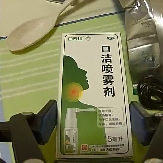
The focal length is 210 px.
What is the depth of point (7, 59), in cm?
20.3
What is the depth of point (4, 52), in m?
0.207
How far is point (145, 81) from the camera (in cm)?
18.3
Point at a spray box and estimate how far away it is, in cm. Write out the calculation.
Location: (95, 95)
Edges: (58, 96), (127, 94)
Span in pixels = √((127 − 58)² + (96 − 94)²) = 69 px
True span ≈ 5.0 cm
Distance from the camera = focal length × true span ÷ span in pixels = 210 × 5.0 ÷ 69 = 15.2 cm
